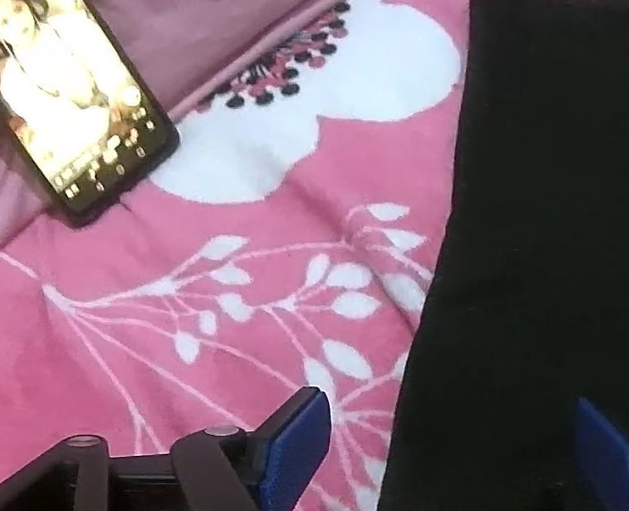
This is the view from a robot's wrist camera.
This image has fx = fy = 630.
- Work out how far the spot at pixel (190, 146) is from the camera's viewpoint. Use meters. No need to be exact. Leave out the unit.
= 0.33
- How far off is the spot at pixel (381, 506) from whoever took this picture? Use meters. No need to be exact. Leave out the unit.
= 0.20
- Is the spot at pixel (377, 96) in excess of 0.5 m from the lens?
= No
